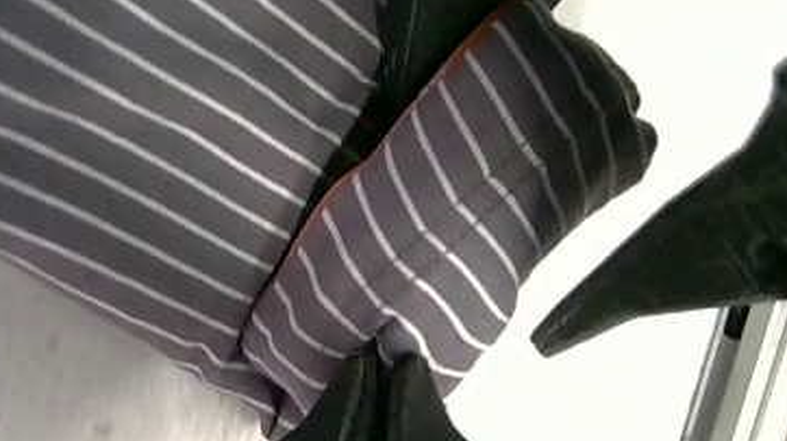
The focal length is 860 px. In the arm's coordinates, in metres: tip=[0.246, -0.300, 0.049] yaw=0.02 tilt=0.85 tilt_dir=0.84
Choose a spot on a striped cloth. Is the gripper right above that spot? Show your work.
Striped cloth: at (59, 1)
Going straight down, the gripper lands at: (294, 306)
Gap right in the image ≈ -0.042 m
Gap up in the image ≈ 0.061 m
Image right, in the arm's axes = (cos(yaw), sin(yaw)) = (cos(0.02), sin(0.02)) = (1.000, 0.020)
Image up, in the arm's axes = (-sin(yaw), cos(yaw)) = (-0.020, 1.000)
Move = gap right × image right + gap up × image up = -0.042 × (1.000, 0.020) + 0.061 × (-0.020, 1.000) = (-0.043, 0.060) m
New position = tip + move = (0.246, -0.300) + (-0.043, 0.060) = (0.203, -0.240) m
Distance to move = √((-0.043)² + 0.060²) = 0.074 m
Lined up (within 0.02 m)? 0.074 ≥ 0.02, so no
